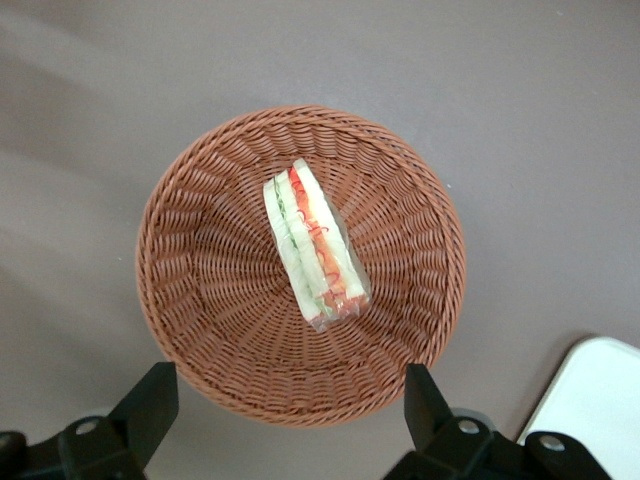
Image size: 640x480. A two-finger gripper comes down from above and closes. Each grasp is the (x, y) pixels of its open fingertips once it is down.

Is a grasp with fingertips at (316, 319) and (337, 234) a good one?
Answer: No

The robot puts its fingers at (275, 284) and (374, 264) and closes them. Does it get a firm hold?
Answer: Yes

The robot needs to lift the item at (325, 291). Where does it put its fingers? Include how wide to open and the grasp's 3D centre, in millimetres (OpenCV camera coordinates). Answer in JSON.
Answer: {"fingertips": [[279, 278], [362, 253]], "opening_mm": 65, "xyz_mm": [-2, 16, 292]}

